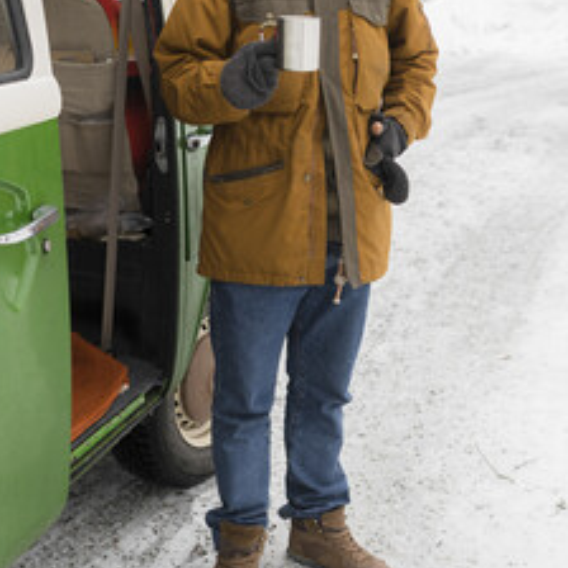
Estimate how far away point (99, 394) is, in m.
2.766
